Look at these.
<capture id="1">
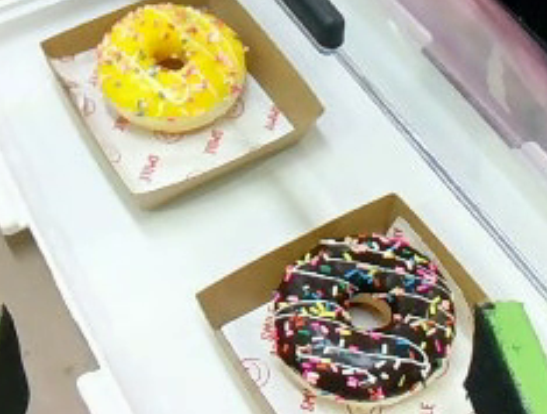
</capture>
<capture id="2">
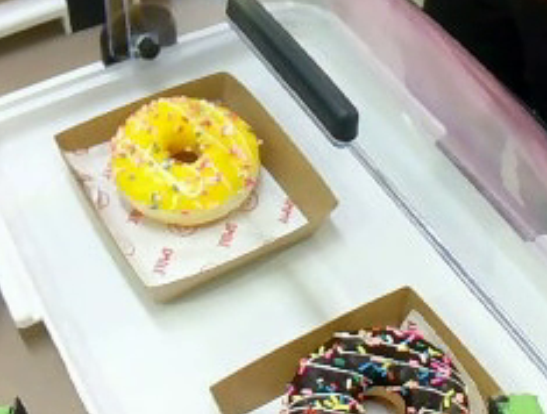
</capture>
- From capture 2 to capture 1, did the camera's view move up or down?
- Down.
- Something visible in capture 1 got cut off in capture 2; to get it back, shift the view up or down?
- Down.
